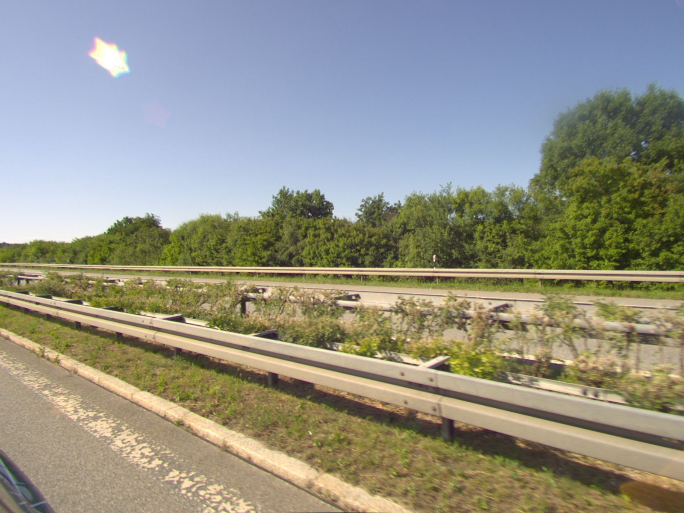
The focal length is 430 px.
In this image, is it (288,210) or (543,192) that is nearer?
(543,192)

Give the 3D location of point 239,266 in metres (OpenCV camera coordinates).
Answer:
(-6.99, 0.70, 29.06)

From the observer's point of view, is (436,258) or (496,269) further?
(436,258)

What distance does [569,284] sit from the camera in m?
16.4

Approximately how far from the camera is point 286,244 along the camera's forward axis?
2805 centimetres

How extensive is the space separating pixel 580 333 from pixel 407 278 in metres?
18.7

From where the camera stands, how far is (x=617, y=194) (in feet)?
55.8

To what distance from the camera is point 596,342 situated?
3.27 meters

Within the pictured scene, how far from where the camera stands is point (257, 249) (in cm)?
2851

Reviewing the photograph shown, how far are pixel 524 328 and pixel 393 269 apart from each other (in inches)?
752

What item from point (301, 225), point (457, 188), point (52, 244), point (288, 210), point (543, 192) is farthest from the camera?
point (52, 244)

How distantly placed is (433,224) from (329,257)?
20.9ft

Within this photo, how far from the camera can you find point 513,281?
17826 mm

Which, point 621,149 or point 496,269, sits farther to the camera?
point 621,149

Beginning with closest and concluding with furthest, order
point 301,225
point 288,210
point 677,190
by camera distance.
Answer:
1. point 677,190
2. point 301,225
3. point 288,210

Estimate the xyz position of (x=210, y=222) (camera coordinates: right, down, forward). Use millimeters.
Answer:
(-10947, -2772, 35615)

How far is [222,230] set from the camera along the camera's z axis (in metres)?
34.6

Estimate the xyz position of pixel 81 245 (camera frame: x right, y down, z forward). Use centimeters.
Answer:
(-3492, -143, 5712)

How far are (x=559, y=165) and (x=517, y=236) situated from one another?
11494 mm

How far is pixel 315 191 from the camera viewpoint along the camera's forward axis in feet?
156

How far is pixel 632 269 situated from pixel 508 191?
19.0 feet

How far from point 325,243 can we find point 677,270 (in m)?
16.6

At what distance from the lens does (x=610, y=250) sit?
15.4 meters
